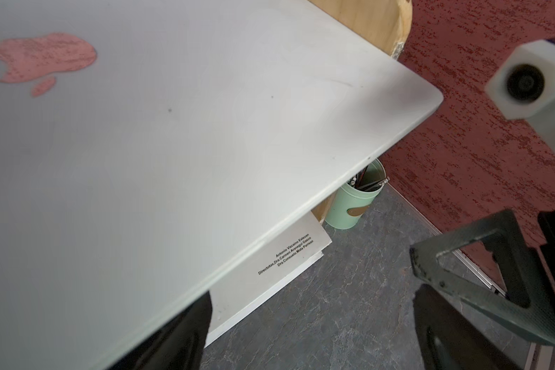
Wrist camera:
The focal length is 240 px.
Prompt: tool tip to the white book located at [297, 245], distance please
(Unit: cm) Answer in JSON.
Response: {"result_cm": 17.1}

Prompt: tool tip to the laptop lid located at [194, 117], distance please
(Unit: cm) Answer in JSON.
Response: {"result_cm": 9.4}

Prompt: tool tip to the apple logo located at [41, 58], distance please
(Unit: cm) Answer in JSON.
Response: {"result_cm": 17.5}

